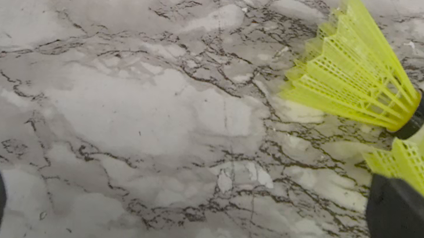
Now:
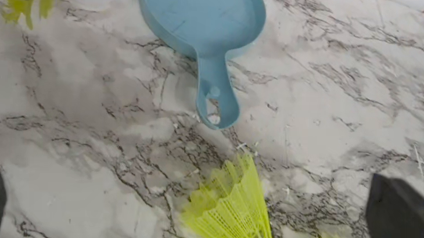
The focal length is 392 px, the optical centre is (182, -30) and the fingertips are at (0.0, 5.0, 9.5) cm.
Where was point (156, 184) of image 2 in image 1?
[239, 72]
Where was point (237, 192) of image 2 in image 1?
[345, 26]
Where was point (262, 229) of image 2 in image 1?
[396, 72]
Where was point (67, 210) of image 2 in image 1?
[133, 122]
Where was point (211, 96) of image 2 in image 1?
out of view
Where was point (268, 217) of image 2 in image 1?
[399, 63]
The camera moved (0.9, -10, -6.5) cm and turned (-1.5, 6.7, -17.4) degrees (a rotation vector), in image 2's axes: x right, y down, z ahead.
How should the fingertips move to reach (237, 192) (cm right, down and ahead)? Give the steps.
In image 1: (345, 26)
Lens distortion: small, but non-square pixels can throw off triangulation
Depth ≈ 26.3 cm
Right of the camera ≈ 3.7 cm
Down from the camera ≈ 14.0 cm
From the fingertips = (right, down, depth) - fingertips = (3.7, 14.0, 26.3) - (0.0, 5.0, 9.5) = (3.7, 9.0, 16.8) cm
Between the fingers? no
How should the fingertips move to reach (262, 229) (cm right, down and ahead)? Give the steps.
In image 1: (396, 72)
Lens distortion: small, but non-square pixels can throw off triangulation
Depth ≈ 27.1 cm
Right of the camera ≈ 5.5 cm
Down from the camera ≈ 16.8 cm
From the fingertips = (right, down, depth) - fingertips = (5.5, 16.8, 27.1) - (0.0, 5.0, 9.5) = (5.5, 11.8, 17.6) cm
Between the fingers? no
